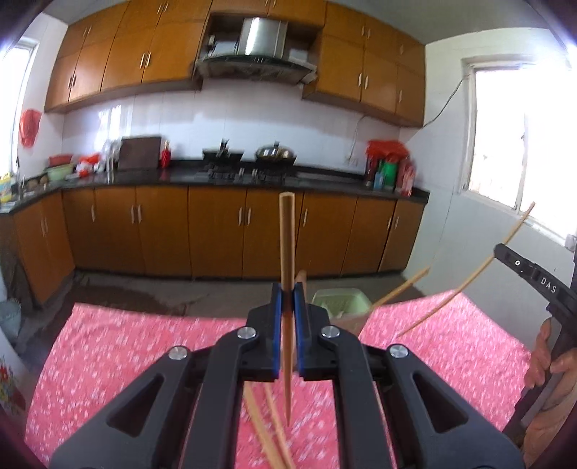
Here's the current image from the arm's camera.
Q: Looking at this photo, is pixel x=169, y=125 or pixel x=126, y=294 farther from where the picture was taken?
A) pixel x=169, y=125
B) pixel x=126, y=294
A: A)
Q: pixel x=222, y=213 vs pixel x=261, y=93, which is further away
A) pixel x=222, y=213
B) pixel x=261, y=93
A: B)
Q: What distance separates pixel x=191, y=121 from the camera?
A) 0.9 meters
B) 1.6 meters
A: B)
